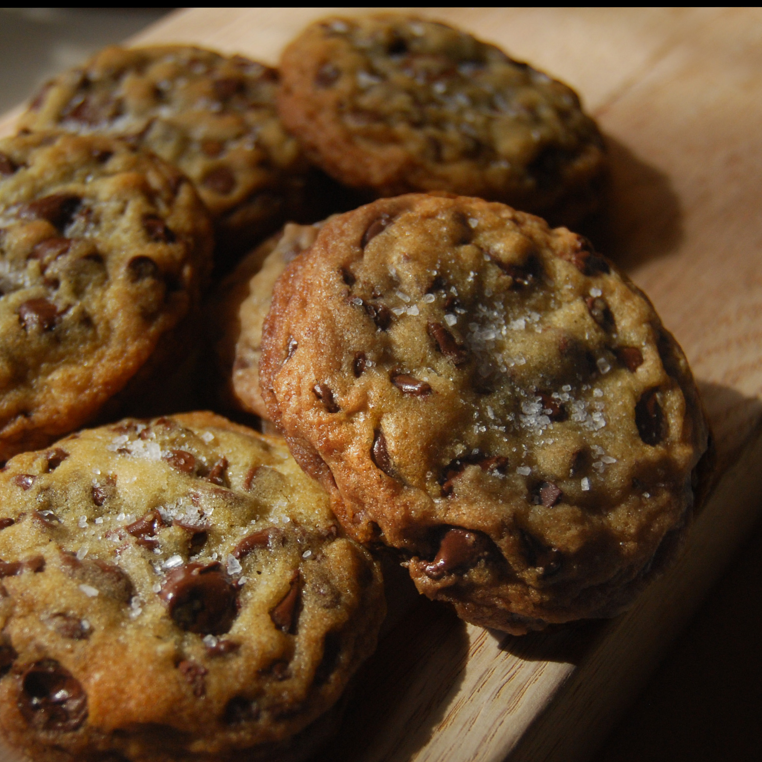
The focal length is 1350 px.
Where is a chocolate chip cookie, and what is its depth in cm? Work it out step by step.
Position in the image: (486, 407)
Edge pixels: (313, 244), (658, 566)
Apparent span = √((658 - 313)² + (566 - 244)²) = 472 px
True span ≈ 8.6 cm
Distance = focal length · true span / apparent span = 1350 · 8.6 / 472 = 24.6 cm
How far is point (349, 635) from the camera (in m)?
0.241
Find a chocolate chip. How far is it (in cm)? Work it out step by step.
Position in the image: (200, 598)
Edge pixels: (168, 572), (230, 625)
Apparent span = √((230 - 168)² + (625 - 572)²) = 82 px
True span ≈ 1.4 cm
Distance = focal length · true span / apparent span = 1350 · 1.4 / 82 = 23.0 cm
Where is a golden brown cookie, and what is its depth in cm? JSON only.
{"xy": [159, 603], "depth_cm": 23.5}
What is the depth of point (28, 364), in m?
0.271
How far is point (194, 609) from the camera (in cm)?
23.4
